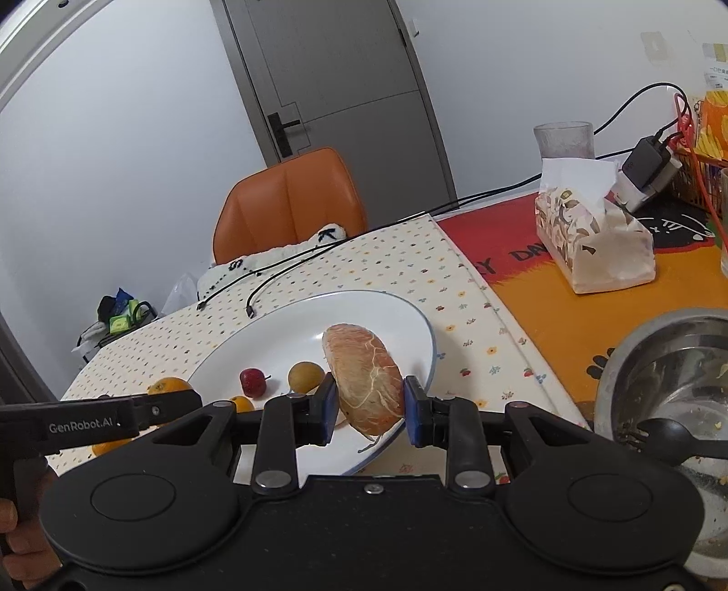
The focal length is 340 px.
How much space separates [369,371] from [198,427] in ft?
0.236

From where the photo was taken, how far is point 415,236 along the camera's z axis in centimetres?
48.7

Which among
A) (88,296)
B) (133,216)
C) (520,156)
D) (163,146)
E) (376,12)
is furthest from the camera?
(88,296)

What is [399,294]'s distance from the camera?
0.359m

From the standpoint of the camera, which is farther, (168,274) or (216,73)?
(168,274)

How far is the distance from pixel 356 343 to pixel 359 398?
0.029 meters

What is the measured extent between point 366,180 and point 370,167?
6.8cm

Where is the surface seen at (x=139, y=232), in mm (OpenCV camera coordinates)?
(-1349, -390, 1582)

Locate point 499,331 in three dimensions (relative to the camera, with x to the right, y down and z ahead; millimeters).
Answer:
(96, 23, 248)

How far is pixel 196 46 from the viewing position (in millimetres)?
1203

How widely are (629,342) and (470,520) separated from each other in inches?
5.90

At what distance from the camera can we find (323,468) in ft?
0.610

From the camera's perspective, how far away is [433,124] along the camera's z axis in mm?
1597

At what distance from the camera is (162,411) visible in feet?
0.491

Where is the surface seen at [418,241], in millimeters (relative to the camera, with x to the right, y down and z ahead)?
(61, -83, 466)

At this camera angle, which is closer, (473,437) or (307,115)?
(473,437)

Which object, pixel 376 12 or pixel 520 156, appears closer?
pixel 520 156

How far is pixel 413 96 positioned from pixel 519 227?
145.8 cm

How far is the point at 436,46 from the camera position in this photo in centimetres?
115.5

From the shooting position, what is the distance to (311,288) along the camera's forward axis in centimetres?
44.2

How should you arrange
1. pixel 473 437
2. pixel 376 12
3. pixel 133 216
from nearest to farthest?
pixel 473 437 → pixel 376 12 → pixel 133 216

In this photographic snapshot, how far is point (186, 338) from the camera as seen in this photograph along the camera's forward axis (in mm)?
439

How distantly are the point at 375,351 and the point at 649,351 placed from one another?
0.476 ft
